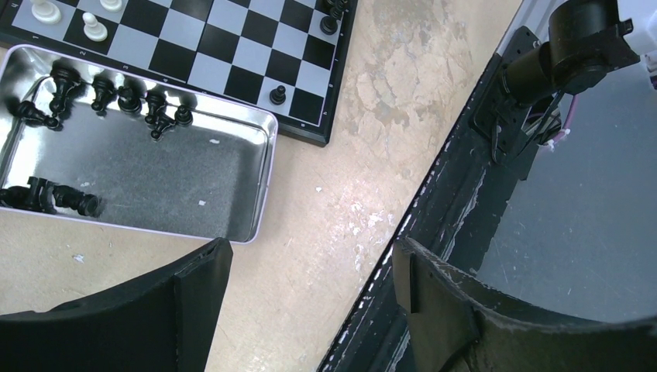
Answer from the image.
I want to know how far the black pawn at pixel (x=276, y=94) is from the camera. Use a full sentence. The black pawn at pixel (x=276, y=94) sits 31.1 cm from the camera.
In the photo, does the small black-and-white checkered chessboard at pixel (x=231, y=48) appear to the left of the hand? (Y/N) Y.
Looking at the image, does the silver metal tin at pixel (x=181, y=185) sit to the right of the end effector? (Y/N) N.
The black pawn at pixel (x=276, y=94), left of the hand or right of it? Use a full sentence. To grasp the black pawn at pixel (x=276, y=94), the jaws have to slide left.
